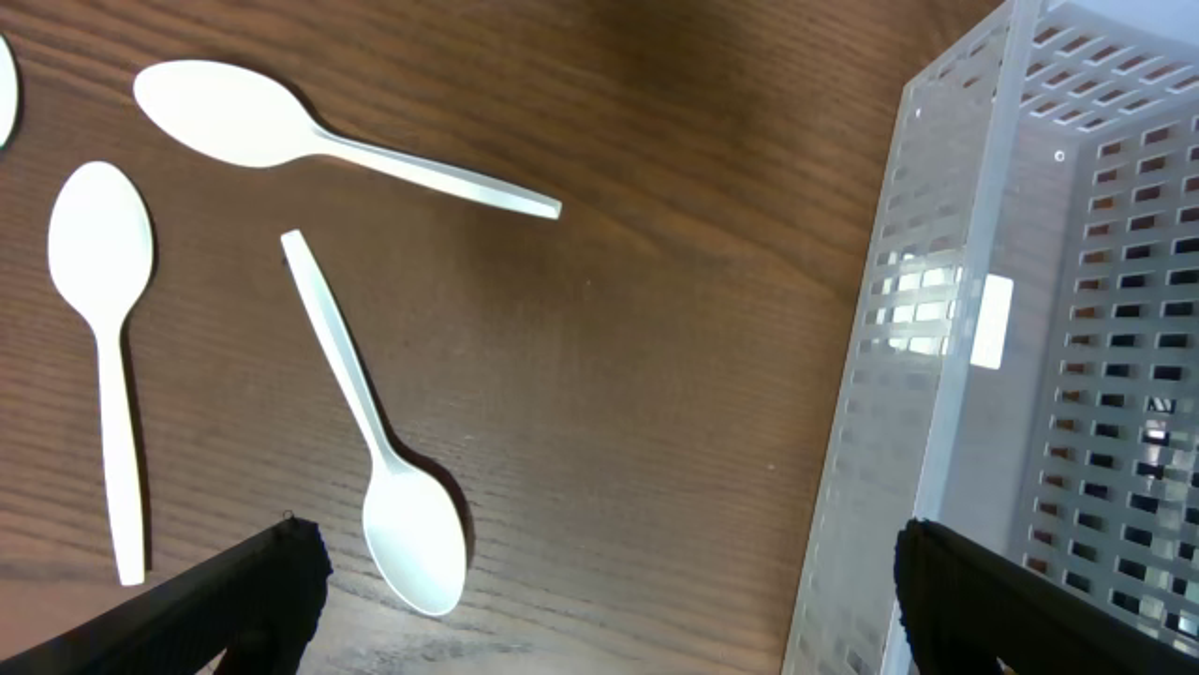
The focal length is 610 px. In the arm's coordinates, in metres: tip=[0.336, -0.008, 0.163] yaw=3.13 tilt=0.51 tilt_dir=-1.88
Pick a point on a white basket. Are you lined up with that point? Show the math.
White basket: at (1031, 280)
Going straight down, the gripper lands at: (534, 428)
Gap right in the picture ≈ 0.245 m
Gap up in the picture ≈ 0.072 m
Picture right, in the arm's axes = (cos(yaw), sin(yaw)) = (cos(3.13), sin(3.13)) = (-1.000, 0.012)
Picture up, in the arm's axes = (-sin(yaw), cos(yaw)) = (-0.012, -1.000)
Move = gap right × picture right + gap up × picture up = 0.245 × (-1.000, 0.012) + 0.072 × (-0.012, -1.000) = (-0.246, -0.069) m
Goal = tip + move = (0.336, -0.008) + (-0.246, -0.069) = (0.090, -0.077) m
Length of the move = √((-0.246)² + (-0.069)²) = 0.255 m
Lined up (within 0.02 m)? 0.255 ≥ 0.02, so no
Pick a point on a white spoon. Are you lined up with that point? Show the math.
White spoon: at (102, 237)
Going straight down, the gripper lands at: (534, 428)
Gap right in the picture ≈ -0.176 m
Gap up in the picture ≈ 0.078 m
Picture right, in the arm's axes = (cos(yaw), sin(yaw)) = (cos(3.13), sin(3.13)) = (-1.000, 0.012)
Picture up, in the arm's axes = (-sin(yaw), cos(yaw)) = (-0.012, -1.000)
Move = gap right × picture right + gap up × picture up = -0.176 × (-1.000, 0.012) + 0.078 × (-0.012, -1.000) = (0.175, -0.080) m
Goal = tip + move = (0.336, -0.008) + (0.175, -0.080) = (0.511, -0.088) m
Length of the move = √(0.175² + (-0.080)²) = 0.192 m
Lined up (within 0.02 m)? 0.192 ≥ 0.02, so no
